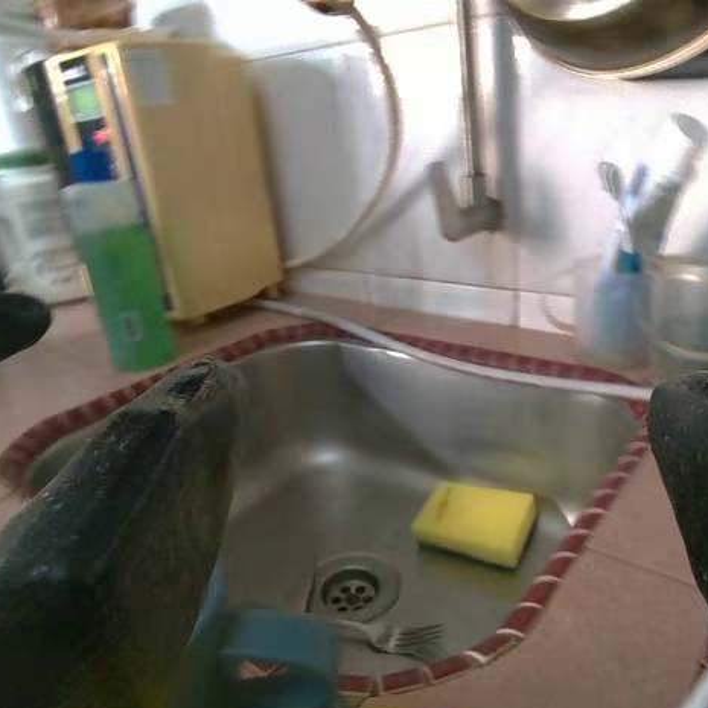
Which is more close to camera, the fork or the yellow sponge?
fork

